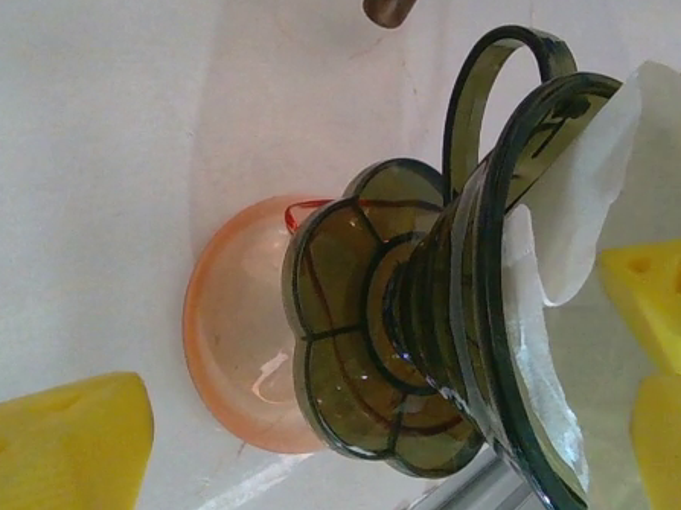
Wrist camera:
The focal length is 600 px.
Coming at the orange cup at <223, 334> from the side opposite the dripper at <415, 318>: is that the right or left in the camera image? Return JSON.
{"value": "left"}
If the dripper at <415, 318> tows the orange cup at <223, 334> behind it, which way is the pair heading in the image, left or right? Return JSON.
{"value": "right"}
